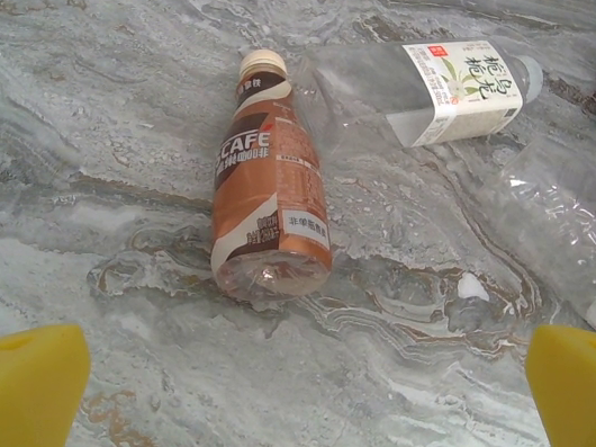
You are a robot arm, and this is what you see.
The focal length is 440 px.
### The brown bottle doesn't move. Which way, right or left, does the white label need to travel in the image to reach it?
Left.

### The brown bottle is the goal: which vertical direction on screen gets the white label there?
Down.

